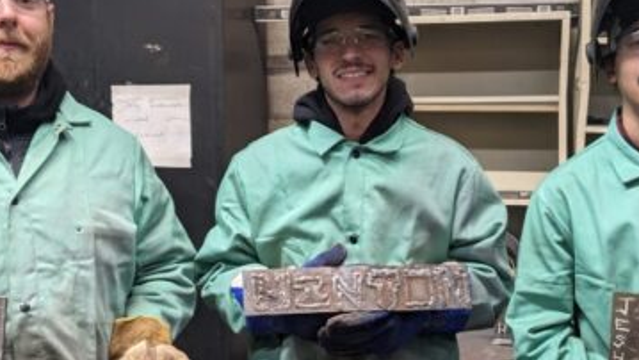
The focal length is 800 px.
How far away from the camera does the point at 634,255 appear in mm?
1306

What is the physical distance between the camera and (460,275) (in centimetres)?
143

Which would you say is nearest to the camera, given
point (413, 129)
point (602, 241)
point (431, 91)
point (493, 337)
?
point (602, 241)

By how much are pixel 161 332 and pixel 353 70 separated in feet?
2.01

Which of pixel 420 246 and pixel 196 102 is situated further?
pixel 196 102

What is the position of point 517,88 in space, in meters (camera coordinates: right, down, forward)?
(0.78, -0.36, 3.12)

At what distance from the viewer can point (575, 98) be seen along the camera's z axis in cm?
299

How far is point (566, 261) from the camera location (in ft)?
4.49

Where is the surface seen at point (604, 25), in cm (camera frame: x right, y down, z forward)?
(51, -27, 141)

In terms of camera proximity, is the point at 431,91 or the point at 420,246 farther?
the point at 431,91

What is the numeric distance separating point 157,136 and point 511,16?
4.42 feet

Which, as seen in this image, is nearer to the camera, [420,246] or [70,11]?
[420,246]

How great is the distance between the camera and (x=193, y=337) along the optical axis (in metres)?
2.67

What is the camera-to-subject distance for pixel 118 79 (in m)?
2.68

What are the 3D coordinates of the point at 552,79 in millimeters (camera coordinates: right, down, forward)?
(908, -391, 3092)

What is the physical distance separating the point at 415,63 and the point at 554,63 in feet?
1.76

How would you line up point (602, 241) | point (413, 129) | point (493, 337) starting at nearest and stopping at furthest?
point (602, 241), point (413, 129), point (493, 337)

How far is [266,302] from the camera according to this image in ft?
4.59

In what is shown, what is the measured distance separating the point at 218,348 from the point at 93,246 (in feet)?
4.30

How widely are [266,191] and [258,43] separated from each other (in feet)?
5.51

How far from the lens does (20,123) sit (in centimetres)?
145

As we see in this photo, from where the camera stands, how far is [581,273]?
1.35m
